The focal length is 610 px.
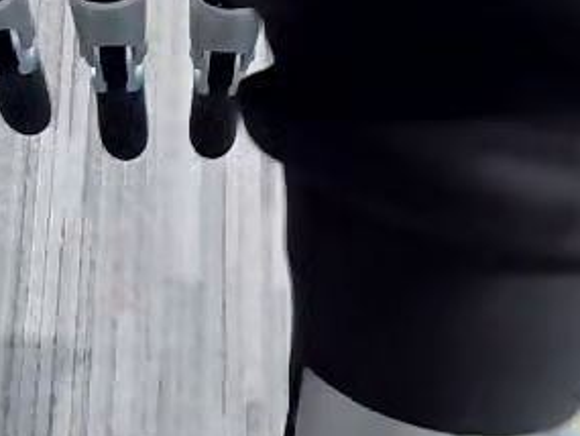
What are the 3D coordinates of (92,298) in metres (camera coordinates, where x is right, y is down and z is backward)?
(-0.143, 0.058, -0.430)

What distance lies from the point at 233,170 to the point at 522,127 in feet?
1.556

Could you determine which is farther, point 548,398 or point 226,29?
point 226,29

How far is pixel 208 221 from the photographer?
0.497 metres

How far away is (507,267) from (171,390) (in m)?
0.423

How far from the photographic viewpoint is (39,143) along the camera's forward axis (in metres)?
0.435

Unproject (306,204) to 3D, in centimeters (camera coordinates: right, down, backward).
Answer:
(0.2, -0.1, -6.4)

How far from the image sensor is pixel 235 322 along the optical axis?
48.9 cm

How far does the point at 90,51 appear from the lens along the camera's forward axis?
0.147 metres

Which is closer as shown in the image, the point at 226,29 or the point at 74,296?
the point at 226,29

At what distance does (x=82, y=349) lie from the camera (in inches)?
16.45

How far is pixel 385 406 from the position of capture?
0.064 m

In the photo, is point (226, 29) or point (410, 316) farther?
point (226, 29)

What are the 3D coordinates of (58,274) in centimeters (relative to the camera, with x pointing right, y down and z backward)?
(-16.5, 4.0, -42.0)

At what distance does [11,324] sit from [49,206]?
87 millimetres

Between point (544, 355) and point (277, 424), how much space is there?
0.457 metres

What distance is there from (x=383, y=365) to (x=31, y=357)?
0.392 m

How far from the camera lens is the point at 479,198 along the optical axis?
0.180 feet

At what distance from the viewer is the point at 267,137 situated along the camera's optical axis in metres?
0.065

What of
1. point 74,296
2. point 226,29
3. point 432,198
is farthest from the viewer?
point 74,296

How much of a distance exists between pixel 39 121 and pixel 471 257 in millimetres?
140

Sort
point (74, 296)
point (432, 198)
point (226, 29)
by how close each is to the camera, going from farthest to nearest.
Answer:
point (74, 296), point (226, 29), point (432, 198)

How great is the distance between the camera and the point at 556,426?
6.8 cm
